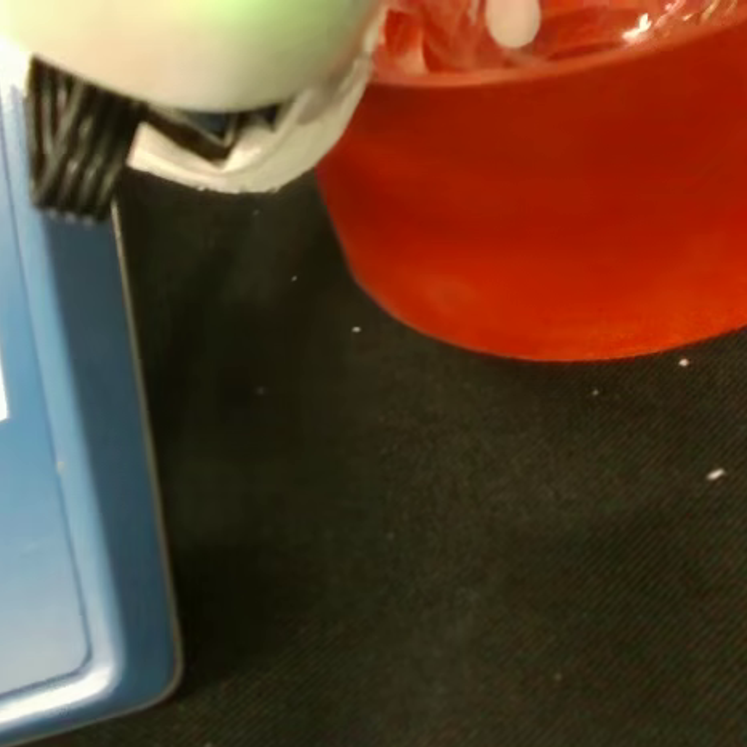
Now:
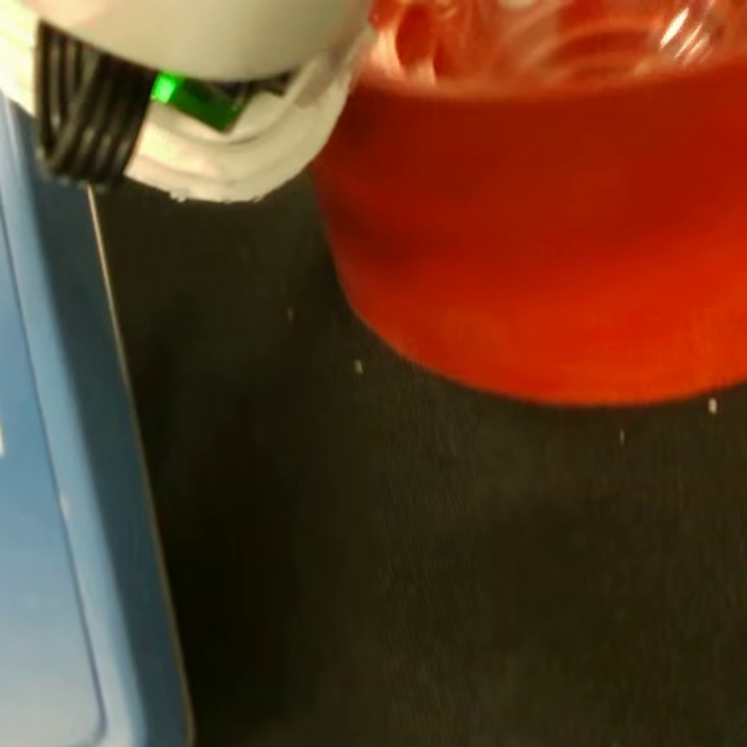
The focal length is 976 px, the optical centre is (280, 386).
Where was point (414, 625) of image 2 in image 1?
[390, 569]
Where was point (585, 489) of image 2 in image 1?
[556, 443]
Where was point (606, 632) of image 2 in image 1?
[562, 574]
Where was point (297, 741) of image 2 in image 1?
[281, 670]
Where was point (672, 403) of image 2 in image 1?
[645, 359]
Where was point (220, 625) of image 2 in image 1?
[221, 569]
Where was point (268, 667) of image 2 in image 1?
[260, 606]
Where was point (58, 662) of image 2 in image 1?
[52, 599]
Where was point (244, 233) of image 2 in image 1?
[262, 203]
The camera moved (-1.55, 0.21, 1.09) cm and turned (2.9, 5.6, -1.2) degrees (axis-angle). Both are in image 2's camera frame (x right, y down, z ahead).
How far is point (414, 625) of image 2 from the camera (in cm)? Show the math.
In image 1: (390, 569)
Lens distortion: small
With the camera's turn undone = (390, 569) rotated by (-2.9, -5.6, 1.2) degrees = (290, 621)
Disparity in x = 290 - 414 = -124 px
Pixels from centre = 290 - 280 = 10 px
Depth = (focal length × move right - pixels from centre × move ahead) / disparity = (976 × (-1.55) - 10 × 1.09) / (-124) = (-1512.8 - 10.9) / (-124) = -1523.7 / (-124) = 12.3 cm
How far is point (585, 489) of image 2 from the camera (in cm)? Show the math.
In image 1: (556, 443)
Lens distortion: small
With the camera's turn undone = (556, 443) rotated by (-2.9, -5.6, 1.2) degrees = (455, 496)
Disparity in x = 455 - 585 = -130 px
Pixels from centre = 455 - 280 = 175 px
Depth = (focal length × move right - pixels from centre × move ahead) / disparity = (976 × (-1.55) - 175 × 1.09) / (-130) = (-1512.8 - 190.75) / (-130) = -1703.55 / (-130) = 13.1 cm
